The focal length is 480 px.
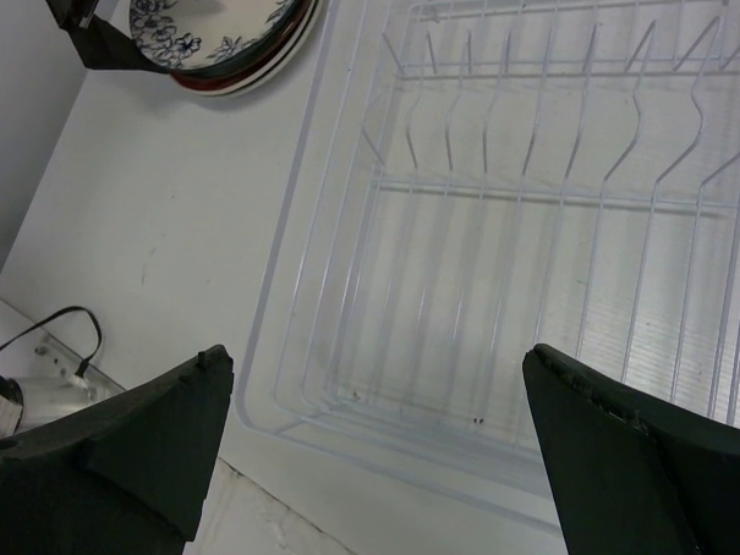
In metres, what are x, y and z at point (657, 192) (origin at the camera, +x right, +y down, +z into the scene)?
(0.209, -0.062, 0.341)

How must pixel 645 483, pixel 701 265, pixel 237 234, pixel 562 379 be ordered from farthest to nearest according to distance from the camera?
pixel 237 234 → pixel 701 265 → pixel 562 379 → pixel 645 483

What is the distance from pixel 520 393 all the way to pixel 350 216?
0.701 ft

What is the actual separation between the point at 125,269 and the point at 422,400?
15.19 inches

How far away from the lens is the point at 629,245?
34.5 cm

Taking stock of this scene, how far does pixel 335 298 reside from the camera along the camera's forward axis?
0.438m

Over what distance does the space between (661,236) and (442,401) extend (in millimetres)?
203

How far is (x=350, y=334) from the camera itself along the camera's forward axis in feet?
1.394

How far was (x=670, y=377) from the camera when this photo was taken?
0.318 m

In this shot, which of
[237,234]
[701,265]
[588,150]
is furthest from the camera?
[237,234]

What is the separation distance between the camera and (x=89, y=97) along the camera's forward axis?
65.5 centimetres

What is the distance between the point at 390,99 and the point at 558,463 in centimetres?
39.8

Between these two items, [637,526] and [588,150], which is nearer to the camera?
[637,526]

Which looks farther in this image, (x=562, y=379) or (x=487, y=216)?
(x=487, y=216)

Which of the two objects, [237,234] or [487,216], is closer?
[487,216]

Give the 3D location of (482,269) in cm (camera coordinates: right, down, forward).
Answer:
(9.1, -0.6, 38.7)

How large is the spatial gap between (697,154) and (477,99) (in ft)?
0.577

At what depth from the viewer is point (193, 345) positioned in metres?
0.498

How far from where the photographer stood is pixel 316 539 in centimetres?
40.1

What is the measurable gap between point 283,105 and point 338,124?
8.0 cm

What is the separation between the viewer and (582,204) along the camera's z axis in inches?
14.31

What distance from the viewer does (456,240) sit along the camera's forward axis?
15.76 inches

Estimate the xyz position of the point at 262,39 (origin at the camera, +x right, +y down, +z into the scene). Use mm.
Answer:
(-104, -230, 467)
